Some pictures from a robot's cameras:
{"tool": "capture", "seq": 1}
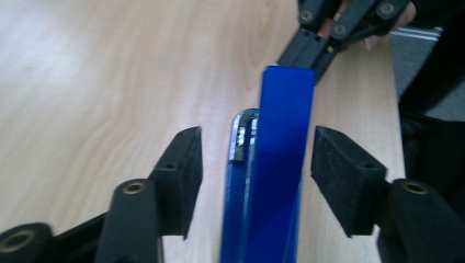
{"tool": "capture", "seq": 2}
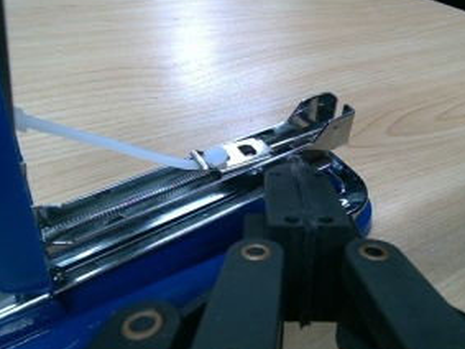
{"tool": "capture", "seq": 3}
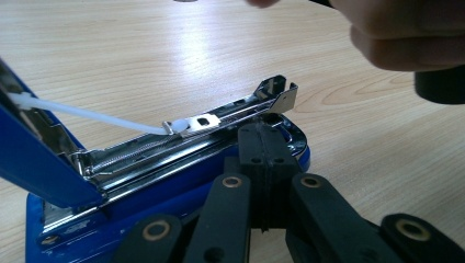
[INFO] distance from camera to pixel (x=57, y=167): 0.07 metres.
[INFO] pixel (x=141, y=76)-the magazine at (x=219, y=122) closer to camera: The magazine at (x=219, y=122).
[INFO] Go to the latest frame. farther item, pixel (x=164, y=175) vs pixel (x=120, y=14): Pixel (x=120, y=14).
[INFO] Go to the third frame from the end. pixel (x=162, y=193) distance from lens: 0.07 metres.
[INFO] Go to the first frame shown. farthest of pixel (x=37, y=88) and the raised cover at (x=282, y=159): Pixel (x=37, y=88).
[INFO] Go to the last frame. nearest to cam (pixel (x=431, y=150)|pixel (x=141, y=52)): Pixel (x=431, y=150).
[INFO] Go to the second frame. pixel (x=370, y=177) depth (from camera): 0.15 metres.
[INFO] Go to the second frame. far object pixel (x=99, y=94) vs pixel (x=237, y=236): Pixel (x=99, y=94).
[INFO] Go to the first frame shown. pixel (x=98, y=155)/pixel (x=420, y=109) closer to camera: Pixel (x=98, y=155).
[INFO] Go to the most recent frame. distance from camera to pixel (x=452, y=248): 0.05 metres.
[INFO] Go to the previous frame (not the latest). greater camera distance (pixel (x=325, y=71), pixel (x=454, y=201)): Pixel (x=325, y=71).
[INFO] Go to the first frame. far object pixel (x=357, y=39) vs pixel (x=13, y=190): Pixel (x=13, y=190).
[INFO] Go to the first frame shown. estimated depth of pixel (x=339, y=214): 0.08 metres.
